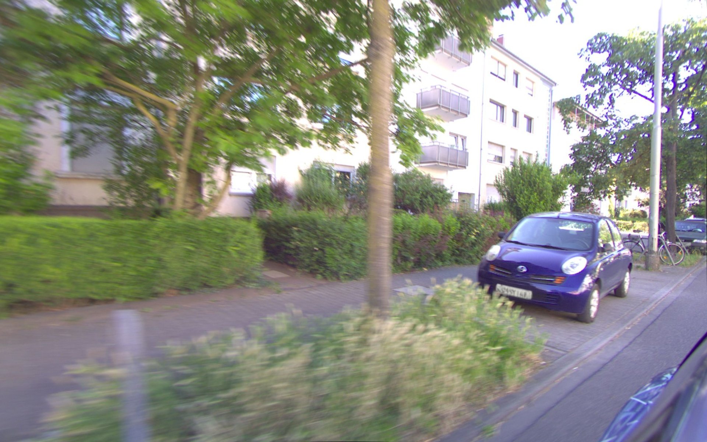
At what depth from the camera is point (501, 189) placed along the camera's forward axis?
13248 mm

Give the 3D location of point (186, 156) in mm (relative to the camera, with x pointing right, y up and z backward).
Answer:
(-2442, 872, -5487)

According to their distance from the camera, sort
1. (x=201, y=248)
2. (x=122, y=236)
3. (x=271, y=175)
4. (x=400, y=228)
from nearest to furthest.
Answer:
(x=122, y=236)
(x=201, y=248)
(x=400, y=228)
(x=271, y=175)

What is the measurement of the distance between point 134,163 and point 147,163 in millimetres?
659

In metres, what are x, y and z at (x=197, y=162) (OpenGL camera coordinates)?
(-2.25, 0.77, -5.44)

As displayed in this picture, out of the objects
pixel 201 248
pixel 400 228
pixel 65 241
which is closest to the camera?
pixel 65 241

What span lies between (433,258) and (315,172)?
6.83 metres

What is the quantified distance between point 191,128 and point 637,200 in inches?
2781

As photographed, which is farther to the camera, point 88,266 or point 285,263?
point 285,263

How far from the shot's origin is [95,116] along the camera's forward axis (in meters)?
8.41

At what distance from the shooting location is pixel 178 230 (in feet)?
16.1

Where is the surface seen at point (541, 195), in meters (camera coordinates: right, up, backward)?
(6.57, 0.69, -12.45)

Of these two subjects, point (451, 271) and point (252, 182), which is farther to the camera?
point (252, 182)

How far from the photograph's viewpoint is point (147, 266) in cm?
472

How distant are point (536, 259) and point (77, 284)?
238 inches

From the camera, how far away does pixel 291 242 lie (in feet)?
25.0

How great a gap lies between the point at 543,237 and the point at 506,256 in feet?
6.37

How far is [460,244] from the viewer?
9.94 metres

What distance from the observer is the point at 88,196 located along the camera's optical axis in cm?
1001

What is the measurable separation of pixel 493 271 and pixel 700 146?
46.1ft

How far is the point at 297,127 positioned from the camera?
5.08m

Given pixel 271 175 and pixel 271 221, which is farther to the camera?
pixel 271 175

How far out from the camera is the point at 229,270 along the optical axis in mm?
5561
